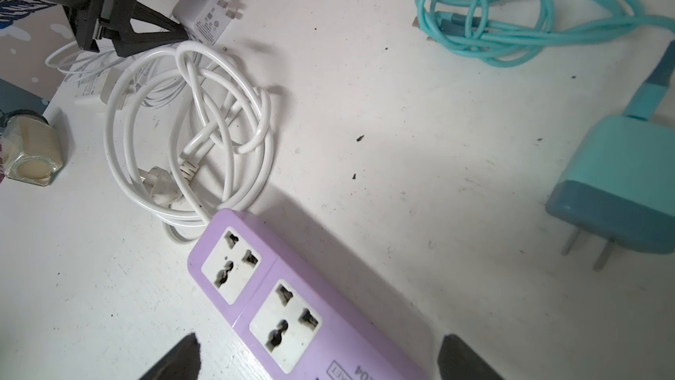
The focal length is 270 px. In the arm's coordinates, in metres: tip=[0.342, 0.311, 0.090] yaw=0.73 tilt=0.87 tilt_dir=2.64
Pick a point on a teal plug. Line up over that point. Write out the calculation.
Teal plug: at (628, 191)
Where the gripper would land: (356, 333)
Offset right in the image ≈ 0.120 m
Offset up in the image ≈ 0.056 m
Image right, in the arm's axes = (cos(yaw), sin(yaw)) = (cos(0.73), sin(0.73)) = (0.745, 0.667)
Image up, in the arm's axes = (-sin(yaw), cos(yaw)) = (-0.667, 0.745)
Move = offset right × image right + offset up × image up = 0.120 × (0.745, 0.667) + 0.056 × (-0.667, 0.745) = (0.052, 0.122) m
Target = tip + move = (0.342, 0.311) + (0.052, 0.122) = (0.394, 0.433) m
Length of the move = √(0.052² + 0.122²) = 0.133 m
Lined up before the move (within 0.02 m)? 0.133 ≥ 0.02, so no
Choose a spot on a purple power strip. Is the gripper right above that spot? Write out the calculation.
Purple power strip: at (271, 303)
Where the gripper would land: (356, 333)
Offset right in the image ≈ -0.048 m
Offset up in the image ≈ 0.014 m
Image right, in the arm's axes = (cos(yaw), sin(yaw)) = (cos(0.73), sin(0.73)) = (0.745, 0.667)
Image up, in the arm's axes = (-sin(yaw), cos(yaw)) = (-0.667, 0.745)
Move = offset right × image right + offset up × image up = -0.048 × (0.745, 0.667) + 0.014 × (-0.667, 0.745) = (-0.045, -0.022) m
Target = tip + move = (0.342, 0.311) + (-0.045, -0.022) = (0.297, 0.289) m
Length of the move = √((-0.045)² + (-0.022)²) = 0.050 m
Lined up (within 0.02 m)? 0.050 ≥ 0.02, so no
